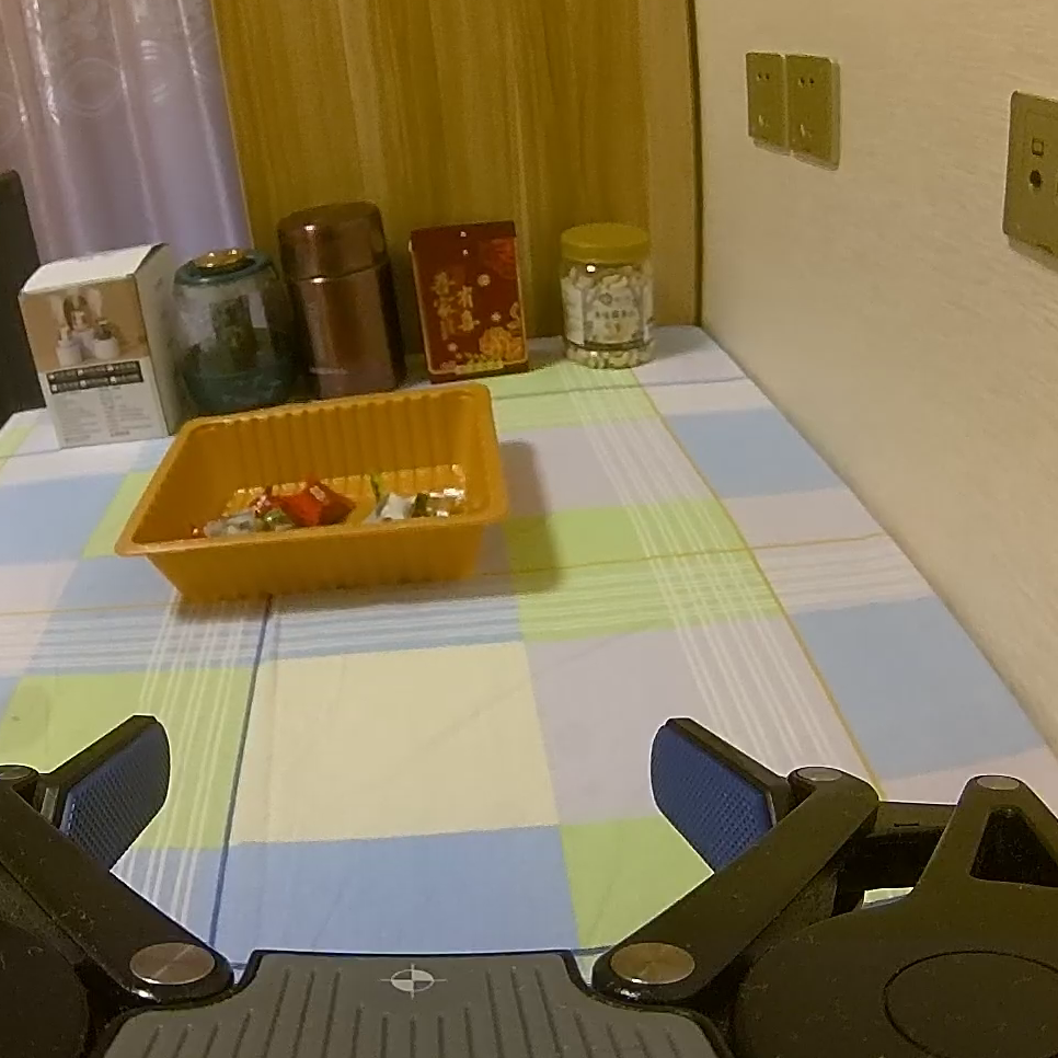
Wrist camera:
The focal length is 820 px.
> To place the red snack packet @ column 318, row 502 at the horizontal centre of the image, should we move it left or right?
right
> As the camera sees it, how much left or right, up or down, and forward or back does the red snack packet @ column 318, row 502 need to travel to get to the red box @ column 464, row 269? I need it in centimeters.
12.5 centimetres to the right, then 23.8 centimetres up, then 15.6 centimetres forward
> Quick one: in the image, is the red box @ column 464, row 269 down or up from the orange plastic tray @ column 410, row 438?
up
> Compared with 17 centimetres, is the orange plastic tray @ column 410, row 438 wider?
yes
